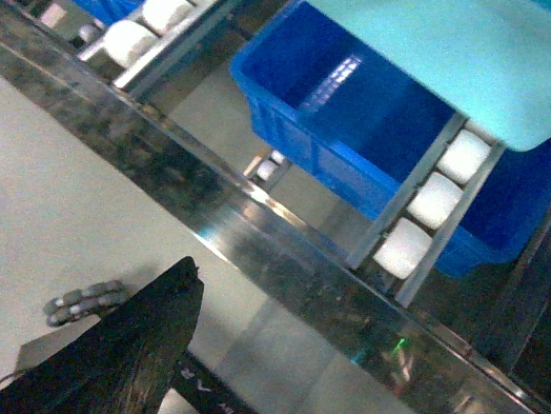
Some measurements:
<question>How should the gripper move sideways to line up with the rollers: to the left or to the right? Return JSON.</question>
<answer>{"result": "right"}</answer>
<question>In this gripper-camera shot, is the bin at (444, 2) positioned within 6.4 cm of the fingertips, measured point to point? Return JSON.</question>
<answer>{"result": false}</answer>
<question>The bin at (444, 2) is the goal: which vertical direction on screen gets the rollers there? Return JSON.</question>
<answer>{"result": "up"}</answer>
